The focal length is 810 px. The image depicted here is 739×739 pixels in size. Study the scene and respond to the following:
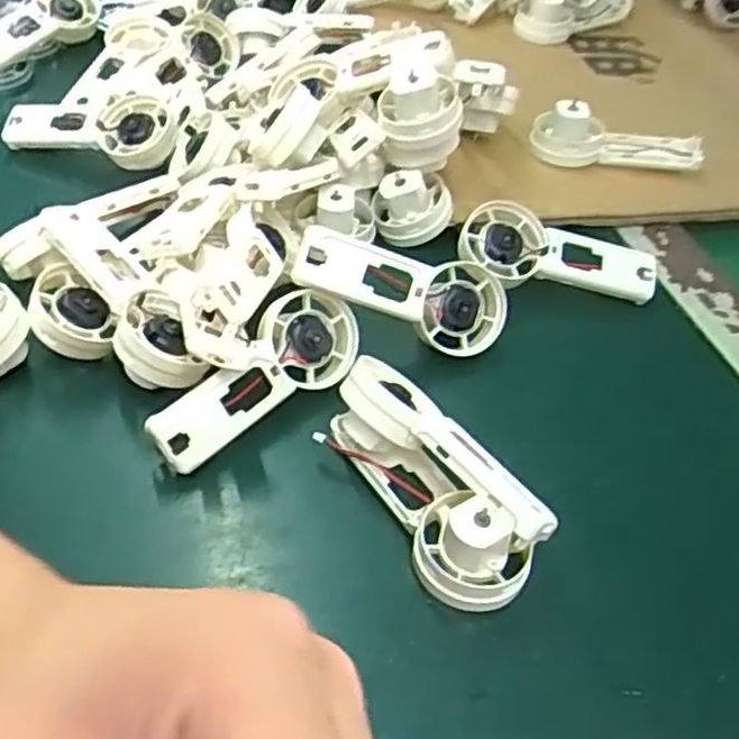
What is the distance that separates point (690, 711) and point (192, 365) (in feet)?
0.679

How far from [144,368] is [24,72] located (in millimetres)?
294

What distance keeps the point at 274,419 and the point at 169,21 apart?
1.127 feet

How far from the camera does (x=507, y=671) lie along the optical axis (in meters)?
0.261

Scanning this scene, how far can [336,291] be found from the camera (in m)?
0.326

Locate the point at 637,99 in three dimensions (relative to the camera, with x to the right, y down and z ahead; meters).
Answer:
(0.175, -0.176, 0.528)

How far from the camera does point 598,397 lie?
0.351 meters

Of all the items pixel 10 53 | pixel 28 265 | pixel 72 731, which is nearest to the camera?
pixel 72 731

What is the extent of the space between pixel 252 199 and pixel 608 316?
17.6cm

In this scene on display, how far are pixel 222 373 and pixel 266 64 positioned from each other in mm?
262

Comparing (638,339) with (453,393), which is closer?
(453,393)

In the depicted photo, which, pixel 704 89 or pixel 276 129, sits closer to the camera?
pixel 276 129

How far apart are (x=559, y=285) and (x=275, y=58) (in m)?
0.236

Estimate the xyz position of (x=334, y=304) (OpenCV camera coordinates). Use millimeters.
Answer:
(-15, -27, 334)

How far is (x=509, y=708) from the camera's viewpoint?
0.251 m

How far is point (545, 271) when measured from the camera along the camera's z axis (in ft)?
1.240

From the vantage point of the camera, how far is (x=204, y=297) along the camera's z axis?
0.309 metres

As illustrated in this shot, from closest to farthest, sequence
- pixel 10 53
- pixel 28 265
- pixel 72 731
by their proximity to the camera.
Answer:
pixel 72 731
pixel 28 265
pixel 10 53

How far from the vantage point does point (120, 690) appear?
0.423 ft

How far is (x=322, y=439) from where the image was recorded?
1.007 feet

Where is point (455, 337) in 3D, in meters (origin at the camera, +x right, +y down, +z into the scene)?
(0.037, -0.014, 0.350)

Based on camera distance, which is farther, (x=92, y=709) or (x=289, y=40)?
(x=289, y=40)

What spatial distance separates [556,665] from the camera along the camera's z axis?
0.262 m
